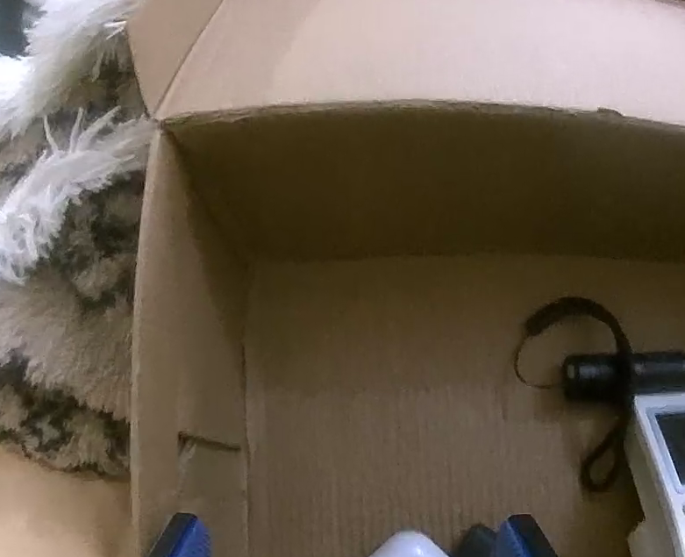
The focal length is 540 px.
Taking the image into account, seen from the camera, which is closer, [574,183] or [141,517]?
[141,517]

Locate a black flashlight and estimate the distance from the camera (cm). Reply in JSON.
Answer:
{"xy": [650, 374], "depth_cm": 19.7}

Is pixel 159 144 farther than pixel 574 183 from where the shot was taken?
No

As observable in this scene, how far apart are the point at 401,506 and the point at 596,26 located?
8.31 inches

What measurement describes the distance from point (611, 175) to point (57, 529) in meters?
0.277

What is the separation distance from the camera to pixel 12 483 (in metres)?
0.229

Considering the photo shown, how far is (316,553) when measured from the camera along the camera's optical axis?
0.194 m

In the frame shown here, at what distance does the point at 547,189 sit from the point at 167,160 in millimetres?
122

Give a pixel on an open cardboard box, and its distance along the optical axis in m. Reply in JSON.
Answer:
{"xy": [200, 398], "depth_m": 0.158}

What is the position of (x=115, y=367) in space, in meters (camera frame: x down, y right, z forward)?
(0.032, -0.089, 0.197)

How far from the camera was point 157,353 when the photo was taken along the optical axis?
0.425 feet

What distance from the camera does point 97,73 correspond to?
0.728 feet

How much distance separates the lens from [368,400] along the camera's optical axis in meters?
0.215

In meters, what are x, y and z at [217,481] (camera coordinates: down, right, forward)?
(0.067, -0.042, 0.168)

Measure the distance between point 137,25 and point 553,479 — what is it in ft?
0.727

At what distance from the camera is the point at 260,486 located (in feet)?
0.672

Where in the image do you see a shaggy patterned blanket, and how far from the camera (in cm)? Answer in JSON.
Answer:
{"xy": [34, 273], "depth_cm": 20.4}

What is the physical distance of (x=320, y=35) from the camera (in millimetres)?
172

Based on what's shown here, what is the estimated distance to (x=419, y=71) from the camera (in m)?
0.150
